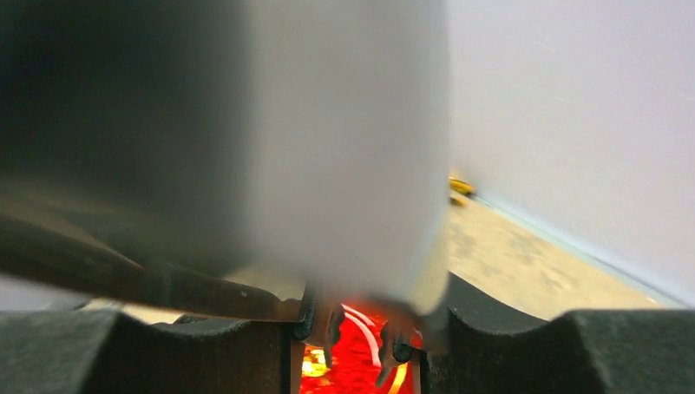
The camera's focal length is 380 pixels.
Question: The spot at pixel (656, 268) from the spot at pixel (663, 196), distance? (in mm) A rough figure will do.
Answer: About 129 millimeters apart.

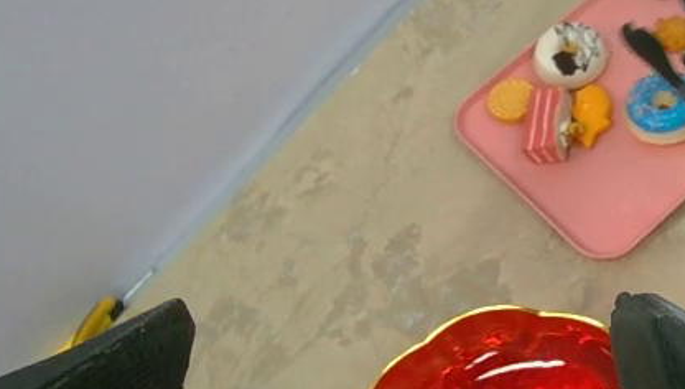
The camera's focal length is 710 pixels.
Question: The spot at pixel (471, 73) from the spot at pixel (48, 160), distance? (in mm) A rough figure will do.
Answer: About 394 millimeters apart.

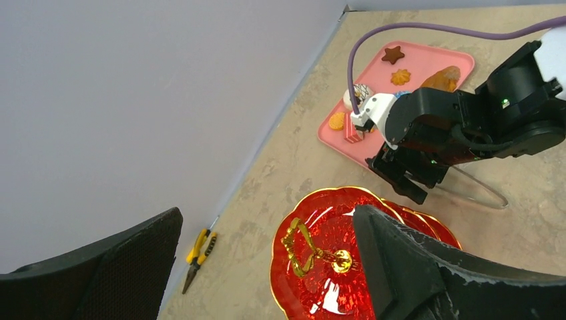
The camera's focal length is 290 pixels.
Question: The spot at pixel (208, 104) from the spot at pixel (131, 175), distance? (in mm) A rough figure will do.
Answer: About 231 millimeters apart.

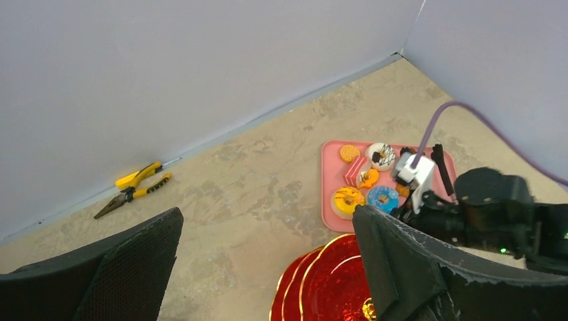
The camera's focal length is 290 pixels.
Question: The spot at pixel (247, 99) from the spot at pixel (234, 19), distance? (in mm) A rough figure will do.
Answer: About 195 millimeters apart.

